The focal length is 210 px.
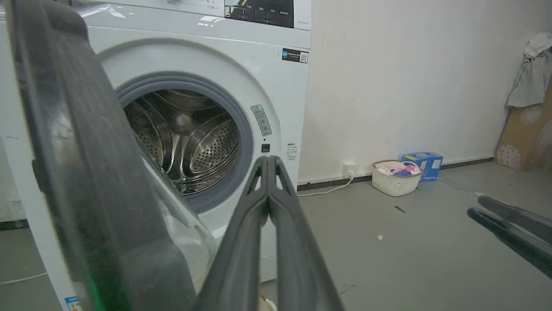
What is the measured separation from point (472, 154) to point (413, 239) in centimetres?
149.0

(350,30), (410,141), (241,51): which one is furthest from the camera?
(410,141)

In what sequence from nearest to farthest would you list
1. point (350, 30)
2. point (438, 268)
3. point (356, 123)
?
point (438, 268) < point (350, 30) < point (356, 123)

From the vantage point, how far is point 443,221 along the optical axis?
1071 mm

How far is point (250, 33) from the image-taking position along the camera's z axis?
43.4 cm

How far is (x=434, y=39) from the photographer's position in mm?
1256

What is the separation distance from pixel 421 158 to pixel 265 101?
4.640 feet

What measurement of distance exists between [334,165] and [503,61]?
1.675 metres

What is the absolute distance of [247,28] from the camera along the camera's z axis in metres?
0.429

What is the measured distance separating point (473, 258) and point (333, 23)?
48.42 inches

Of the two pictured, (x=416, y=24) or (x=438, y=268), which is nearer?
(x=438, y=268)

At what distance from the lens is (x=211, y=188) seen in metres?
0.555

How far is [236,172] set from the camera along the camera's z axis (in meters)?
0.544

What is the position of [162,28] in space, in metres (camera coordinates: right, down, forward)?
(-0.205, -0.224, 0.380)

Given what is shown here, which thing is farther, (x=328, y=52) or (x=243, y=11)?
(x=328, y=52)

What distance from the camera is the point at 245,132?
0.513 meters

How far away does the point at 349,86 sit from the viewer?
1.181 metres

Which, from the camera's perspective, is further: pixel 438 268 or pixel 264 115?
pixel 438 268

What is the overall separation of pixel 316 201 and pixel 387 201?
1.422ft

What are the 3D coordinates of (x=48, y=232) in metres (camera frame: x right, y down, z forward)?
(-0.463, 0.170, 0.409)

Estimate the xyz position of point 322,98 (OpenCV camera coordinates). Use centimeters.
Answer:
(26.8, -28.6, 115.5)

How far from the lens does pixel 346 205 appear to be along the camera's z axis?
1.197 metres

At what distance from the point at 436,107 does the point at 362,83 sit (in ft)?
2.325
